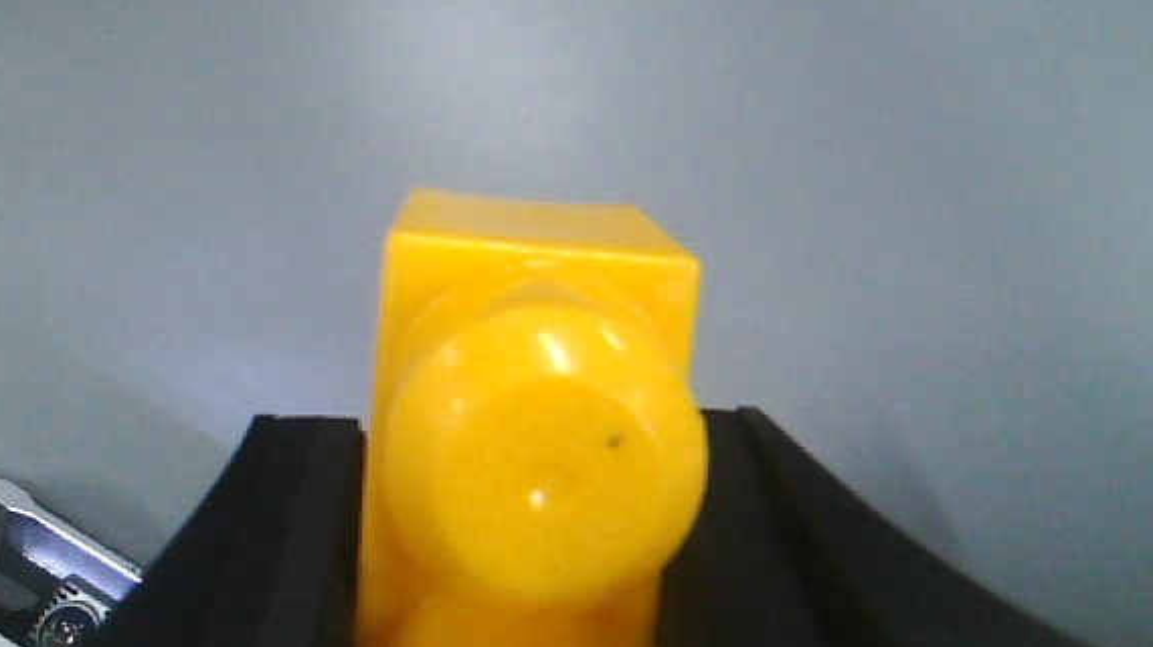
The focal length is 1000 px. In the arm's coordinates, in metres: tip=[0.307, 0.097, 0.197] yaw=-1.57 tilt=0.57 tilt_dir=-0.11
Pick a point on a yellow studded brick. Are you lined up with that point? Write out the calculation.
Yellow studded brick: pixel (537, 354)
Spot straight below the gripper: (503, 472)
Error right in the picture ~ 0.000 m
Error up in the picture ~ 0.013 m
Picture right, in the arm's axes = (cos(yaw), sin(yaw)) = (cos(-1.57), sin(-1.57)) = (0.001, -1.000)
Picture up, in the arm's axes = (-sin(yaw), cos(yaw)) = (1.000, 0.001)
Move = error right * picture right + error up * picture up = 0.000 * (0.001, -1.000) + 0.013 * (1.000, 0.001) = (0.013, 0.000) m
New position = tip + move = (0.307, 0.097) + (0.013, 0.000) = (0.320, 0.097) m
Distance to move = sqrt(0.013**2 + 0.000**2) = 0.013 m
Lined up (within 0.02 m)? 0.013 < 0.02, so yes
